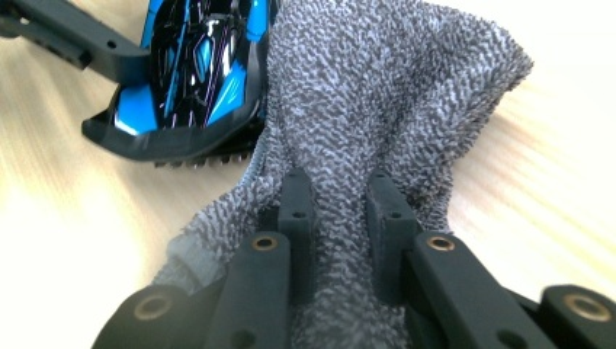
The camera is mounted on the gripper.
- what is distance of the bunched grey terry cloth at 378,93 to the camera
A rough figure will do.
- The camera is 9 cm from the bunched grey terry cloth at 378,93.
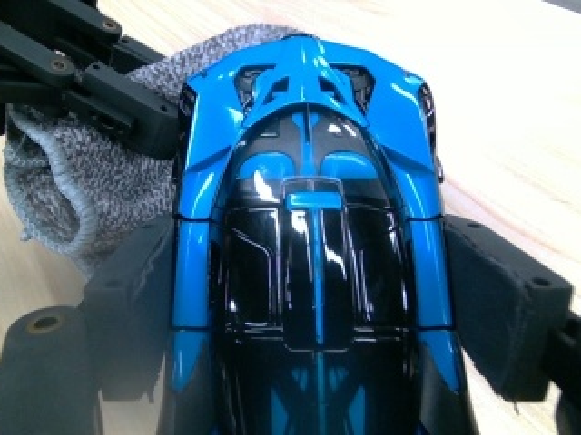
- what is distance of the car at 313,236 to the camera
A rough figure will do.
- The camera is 8 cm from the car at 313,236.
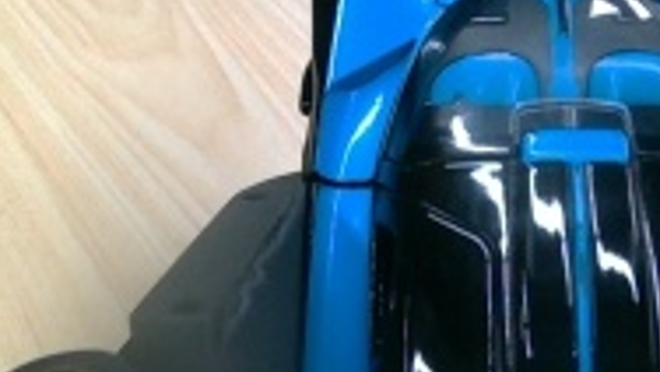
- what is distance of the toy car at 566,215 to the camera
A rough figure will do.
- The camera is 8 cm from the toy car at 566,215.
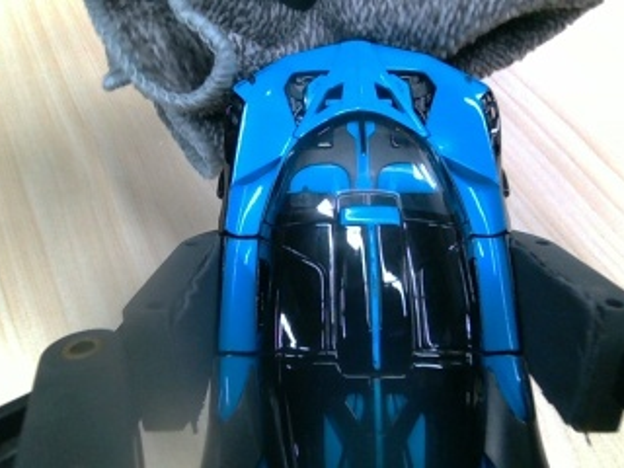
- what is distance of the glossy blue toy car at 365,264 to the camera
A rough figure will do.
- The camera is 8 cm from the glossy blue toy car at 365,264.
